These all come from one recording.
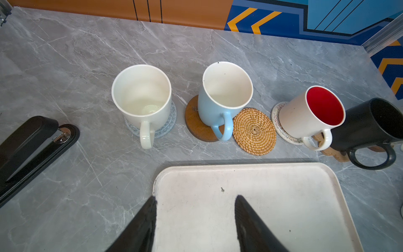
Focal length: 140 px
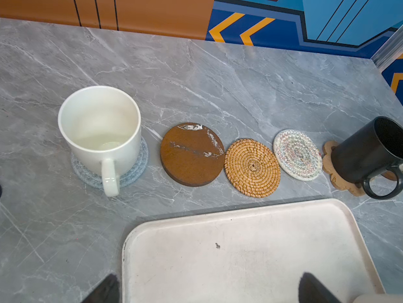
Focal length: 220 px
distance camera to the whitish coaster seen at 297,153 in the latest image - 42 centimeters.
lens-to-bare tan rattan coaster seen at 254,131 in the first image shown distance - 33 centimeters.
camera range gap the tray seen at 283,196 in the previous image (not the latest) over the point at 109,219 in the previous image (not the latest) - 5 centimeters.
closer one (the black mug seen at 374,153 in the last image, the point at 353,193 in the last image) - The black mug seen at 374,153 in the last image.
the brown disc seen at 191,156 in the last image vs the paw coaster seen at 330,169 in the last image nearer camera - The brown disc.
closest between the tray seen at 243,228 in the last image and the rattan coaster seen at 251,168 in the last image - The tray.
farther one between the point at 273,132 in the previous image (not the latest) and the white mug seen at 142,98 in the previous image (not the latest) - The point at 273,132 in the previous image (not the latest).
